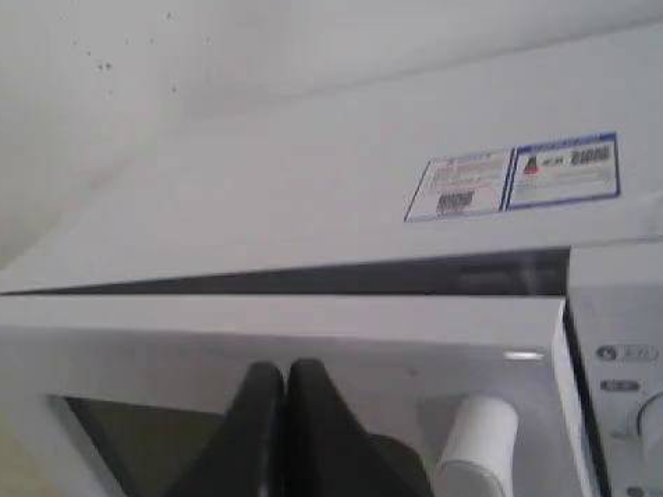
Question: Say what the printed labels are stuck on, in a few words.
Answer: Top of the white appliance

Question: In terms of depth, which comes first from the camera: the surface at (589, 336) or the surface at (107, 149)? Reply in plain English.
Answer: Of the surface at (589, 336) and the surface at (107, 149), the shallower in depth is the surface at (589, 336).

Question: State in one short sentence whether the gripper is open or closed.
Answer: The gripper is closed.

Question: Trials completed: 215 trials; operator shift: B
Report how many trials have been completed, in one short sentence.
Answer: 215 trials have been completed.

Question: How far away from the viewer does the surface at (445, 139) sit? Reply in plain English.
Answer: From the viewpoint of this photo, the surface at (445, 139) is 0.412 m away.

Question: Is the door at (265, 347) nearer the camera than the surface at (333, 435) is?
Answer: No.

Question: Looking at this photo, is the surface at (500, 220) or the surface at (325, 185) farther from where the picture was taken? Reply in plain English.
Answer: For the surface at (500, 220) versus the surface at (325, 185), the deeper object is the surface at (325, 185).

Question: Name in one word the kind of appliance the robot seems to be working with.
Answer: Microwave

